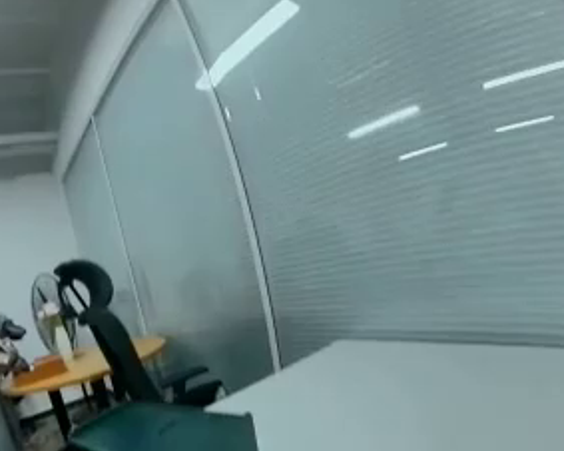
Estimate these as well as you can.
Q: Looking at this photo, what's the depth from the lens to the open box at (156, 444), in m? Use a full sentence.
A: The open box at (156, 444) appears at a camera distance of 0.281 m.
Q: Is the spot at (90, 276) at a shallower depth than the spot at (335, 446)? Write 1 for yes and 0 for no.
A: 0
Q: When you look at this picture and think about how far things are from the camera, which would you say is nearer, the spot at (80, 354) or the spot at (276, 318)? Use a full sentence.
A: Comparing the spot at (80, 354) and the spot at (276, 318), the smaller distance from the camera belongs to the spot at (276, 318).
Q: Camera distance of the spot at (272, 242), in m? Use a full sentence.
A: Looking through the camera, the spot at (272, 242) is about 1.169 m away.
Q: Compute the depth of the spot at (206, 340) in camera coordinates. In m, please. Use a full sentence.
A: From the viewpoint of this photo, the spot at (206, 340) is 1.435 m away.
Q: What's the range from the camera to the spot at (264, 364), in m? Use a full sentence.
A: Looking through the camera, the spot at (264, 364) is about 1.194 m away.
